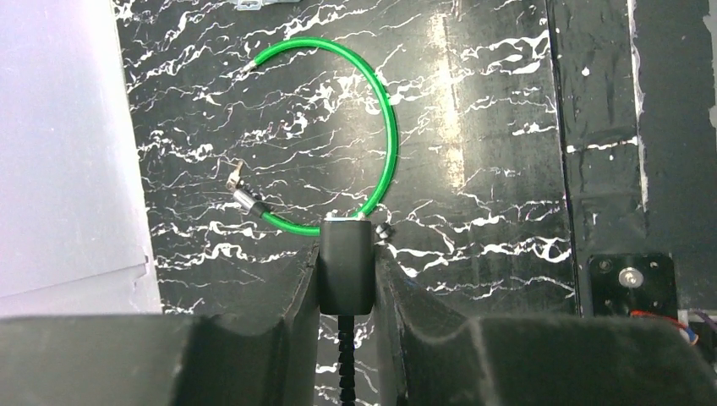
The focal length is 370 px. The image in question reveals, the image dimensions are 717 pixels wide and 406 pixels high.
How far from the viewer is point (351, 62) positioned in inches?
18.57

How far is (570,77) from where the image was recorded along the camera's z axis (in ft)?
1.230

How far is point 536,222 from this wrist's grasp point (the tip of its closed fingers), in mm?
325

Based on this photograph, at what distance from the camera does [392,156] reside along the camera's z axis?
1.509 feet

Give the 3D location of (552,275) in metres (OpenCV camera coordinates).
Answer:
(0.220, 0.076, 0.399)

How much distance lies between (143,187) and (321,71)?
0.438 meters

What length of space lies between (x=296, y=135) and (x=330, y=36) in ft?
0.462

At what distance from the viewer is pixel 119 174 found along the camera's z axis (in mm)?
690

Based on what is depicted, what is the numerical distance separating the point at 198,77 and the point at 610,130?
585 mm

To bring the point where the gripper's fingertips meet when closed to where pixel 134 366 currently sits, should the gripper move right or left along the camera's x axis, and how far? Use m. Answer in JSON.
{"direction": "left", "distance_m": 0.016}

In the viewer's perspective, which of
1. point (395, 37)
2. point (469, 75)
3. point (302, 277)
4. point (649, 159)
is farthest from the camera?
point (395, 37)

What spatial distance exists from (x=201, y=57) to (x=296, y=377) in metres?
0.630

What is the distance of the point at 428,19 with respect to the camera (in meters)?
0.428

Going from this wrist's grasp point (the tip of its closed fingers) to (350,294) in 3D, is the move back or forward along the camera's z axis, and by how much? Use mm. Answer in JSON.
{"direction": "back", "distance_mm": 34}

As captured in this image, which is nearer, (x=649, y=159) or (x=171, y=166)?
(x=649, y=159)

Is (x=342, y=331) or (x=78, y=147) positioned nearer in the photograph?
(x=342, y=331)

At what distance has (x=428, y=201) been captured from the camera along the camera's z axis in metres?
0.453

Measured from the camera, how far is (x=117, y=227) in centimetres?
67.9

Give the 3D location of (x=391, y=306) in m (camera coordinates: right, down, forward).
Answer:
(0.009, 0.023, 0.085)

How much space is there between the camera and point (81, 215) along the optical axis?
0.624 metres

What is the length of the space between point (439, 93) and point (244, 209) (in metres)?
0.346

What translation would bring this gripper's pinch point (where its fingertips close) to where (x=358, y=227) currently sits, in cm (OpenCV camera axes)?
(0.5, -1.1, -3.1)

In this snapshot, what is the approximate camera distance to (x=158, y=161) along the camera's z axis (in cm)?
67.1

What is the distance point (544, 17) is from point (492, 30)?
0.169 feet

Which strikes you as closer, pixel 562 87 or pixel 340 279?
pixel 340 279

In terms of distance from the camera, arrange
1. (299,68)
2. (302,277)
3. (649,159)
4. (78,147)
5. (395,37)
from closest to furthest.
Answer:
(302,277), (649,159), (395,37), (299,68), (78,147)

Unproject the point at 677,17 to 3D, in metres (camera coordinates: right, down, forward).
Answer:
(0.297, -0.172, 0.330)
